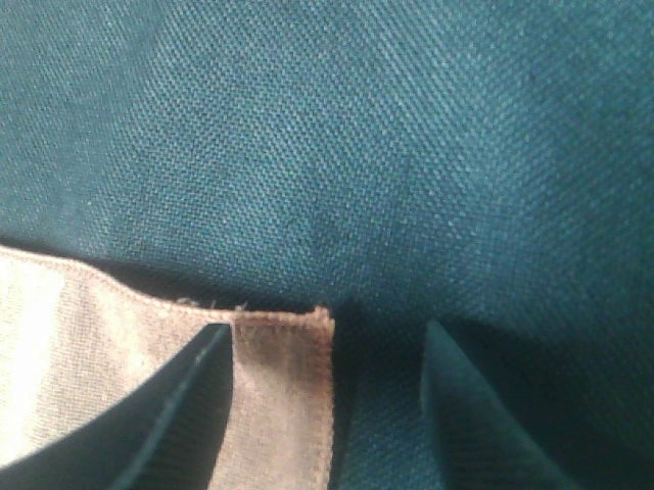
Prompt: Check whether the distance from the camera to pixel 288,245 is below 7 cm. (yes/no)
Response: No.

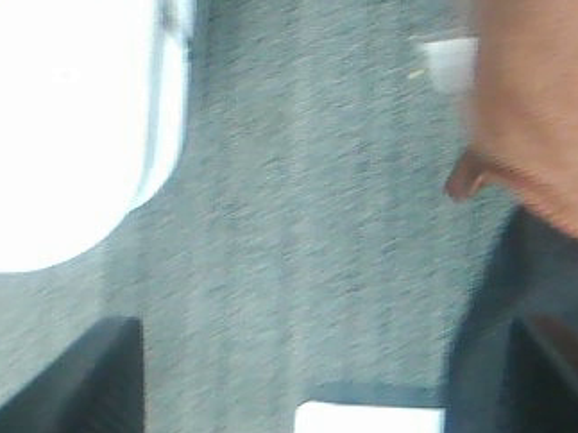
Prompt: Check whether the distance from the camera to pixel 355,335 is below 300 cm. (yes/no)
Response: Yes.

